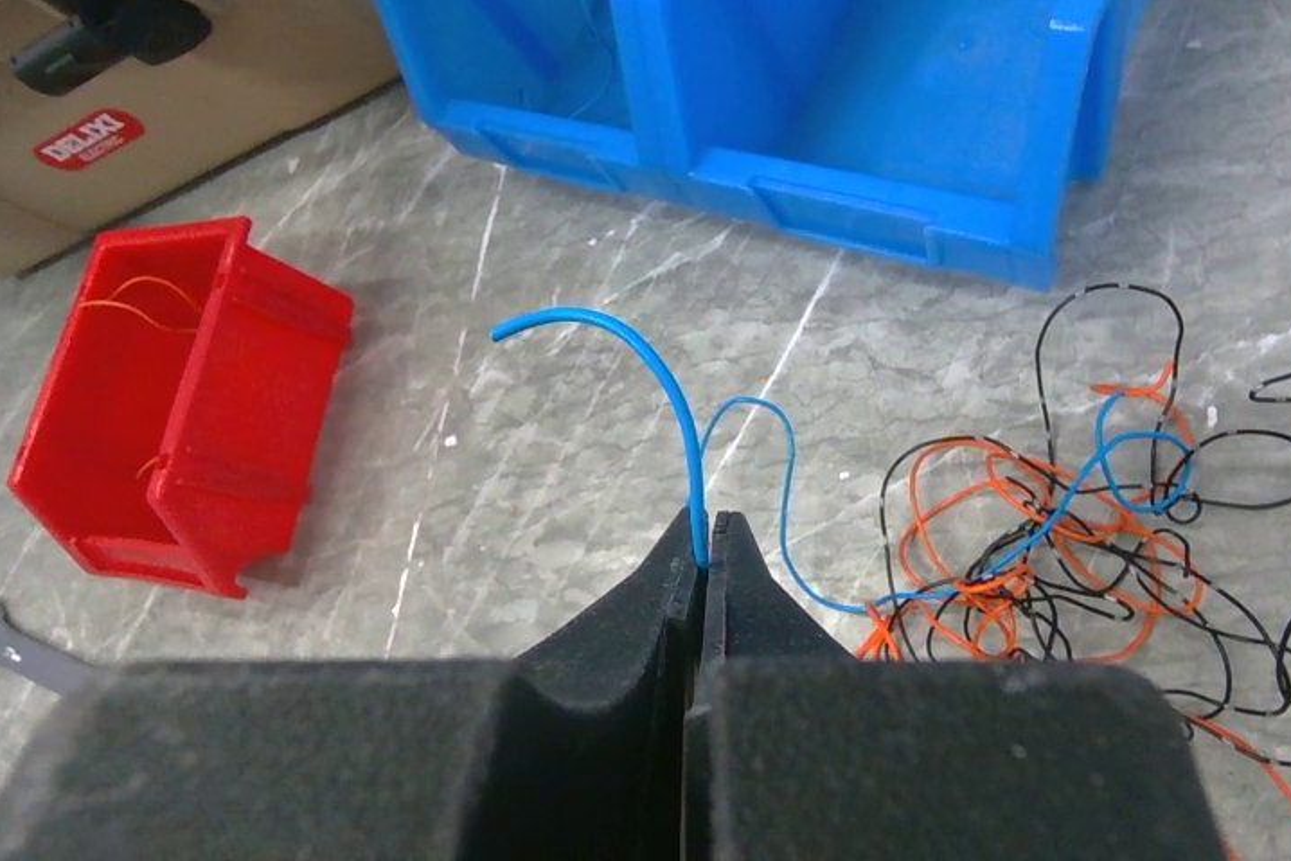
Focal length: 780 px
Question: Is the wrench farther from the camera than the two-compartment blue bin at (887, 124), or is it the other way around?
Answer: The wrench.

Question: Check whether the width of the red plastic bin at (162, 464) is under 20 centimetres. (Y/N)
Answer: Y.

